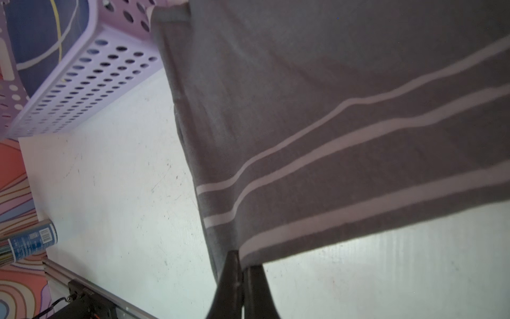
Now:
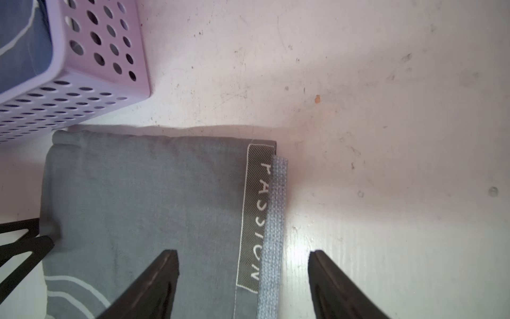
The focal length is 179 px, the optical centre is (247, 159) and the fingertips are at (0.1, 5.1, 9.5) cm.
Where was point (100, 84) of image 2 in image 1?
[132, 42]
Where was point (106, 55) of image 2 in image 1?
[134, 13]
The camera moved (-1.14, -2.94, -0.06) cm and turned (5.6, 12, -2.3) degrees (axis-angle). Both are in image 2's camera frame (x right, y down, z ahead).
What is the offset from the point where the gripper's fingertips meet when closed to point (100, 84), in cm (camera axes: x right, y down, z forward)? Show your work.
Same point in image 1: (132, 42)
Lens distortion: small
Without the rotation = (132, 42) rotated by (-5.6, -12, 2.3) degrees = (86, 43)
Parallax in y = 43 - 84 = -41 px
Pixels from centre = 43 - 159 = -116 px
Depth = (focal length * move down - pixels from centre * move ahead) / parallax = (179 * (-2.94) - (-116) * (-0.06)) / (-41) = (-526.26 - 6.96) / (-41) = -533.22 / (-41) = 13.0 cm
Right of the camera: about -10.7 cm
Down from the camera: about -5.1 cm
Offset = (right, down, depth) - fingertips = (-10.7, -5.1, 13.0) - (0.1, 5.1, 9.5) = (-10.8, -10.2, 3.5) cm
Between the fingers? no
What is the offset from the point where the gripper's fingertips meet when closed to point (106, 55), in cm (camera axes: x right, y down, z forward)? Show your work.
Same point in image 1: (134, 13)
Lens distortion: small
Without the rotation = (134, 13) rotated by (-5.6, -12, 2.3) degrees = (92, 14)
Parallax in y = 14 - 55 = -41 px
Pixels from centre = 14 - 159 = -145 px
Depth = (focal length * move down - pixels from centre * move ahead) / parallax = (179 * (-2.94) - (-145) * (-0.06)) / (-41) = (-526.26 - 8.7) / (-41) = -534.96 / (-41) = 13.0 cm
Right of the camera: about -10.3 cm
Down from the camera: about -7.1 cm
Offset = (right, down, depth) - fingertips = (-10.3, -7.1, 13.0) - (0.1, 5.1, 9.5) = (-10.4, -12.2, 3.5) cm
Between the fingers? no
